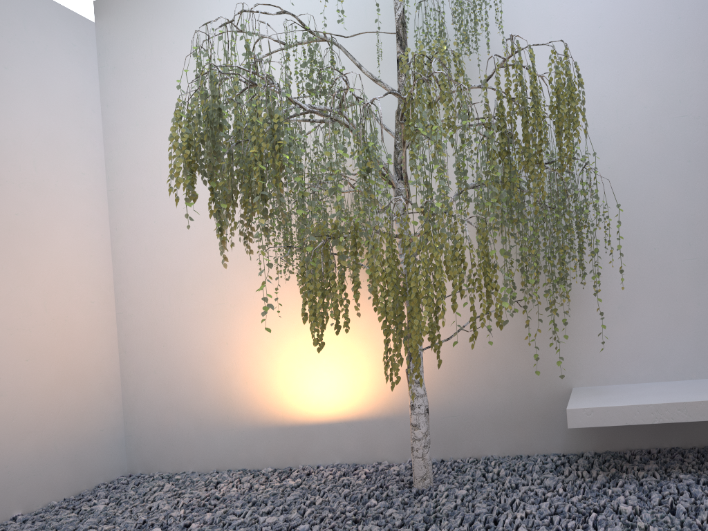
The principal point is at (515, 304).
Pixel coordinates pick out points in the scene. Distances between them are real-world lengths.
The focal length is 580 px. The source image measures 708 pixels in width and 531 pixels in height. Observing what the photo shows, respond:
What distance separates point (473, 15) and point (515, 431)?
106 inches

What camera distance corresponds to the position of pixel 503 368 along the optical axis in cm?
374

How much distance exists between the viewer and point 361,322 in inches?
153

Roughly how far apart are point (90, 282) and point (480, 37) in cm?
307

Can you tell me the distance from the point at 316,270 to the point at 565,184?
124 cm

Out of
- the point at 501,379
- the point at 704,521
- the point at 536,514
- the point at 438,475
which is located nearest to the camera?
the point at 704,521

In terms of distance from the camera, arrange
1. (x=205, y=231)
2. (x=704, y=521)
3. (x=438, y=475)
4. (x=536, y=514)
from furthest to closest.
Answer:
(x=205, y=231)
(x=438, y=475)
(x=536, y=514)
(x=704, y=521)

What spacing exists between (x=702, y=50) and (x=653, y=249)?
4.05 ft

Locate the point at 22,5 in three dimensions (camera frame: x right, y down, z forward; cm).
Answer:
(-311, -186, 361)

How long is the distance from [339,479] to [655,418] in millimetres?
1983

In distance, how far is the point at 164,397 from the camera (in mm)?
4096

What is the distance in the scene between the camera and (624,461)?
3.45 meters

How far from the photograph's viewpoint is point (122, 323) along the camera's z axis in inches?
163

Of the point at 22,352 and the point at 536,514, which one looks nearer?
the point at 536,514

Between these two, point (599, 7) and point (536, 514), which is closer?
point (536, 514)

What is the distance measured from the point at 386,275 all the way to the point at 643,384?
1995 millimetres

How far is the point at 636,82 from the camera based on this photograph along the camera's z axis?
11.8 ft

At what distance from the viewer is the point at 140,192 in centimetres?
410

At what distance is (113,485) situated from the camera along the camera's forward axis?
388 centimetres

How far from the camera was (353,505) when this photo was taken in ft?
9.94

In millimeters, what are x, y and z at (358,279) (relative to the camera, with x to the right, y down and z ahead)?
(-671, -106, 2442)

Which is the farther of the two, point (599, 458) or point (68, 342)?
point (68, 342)

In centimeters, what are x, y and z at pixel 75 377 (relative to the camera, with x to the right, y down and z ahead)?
(-288, 47, 379)
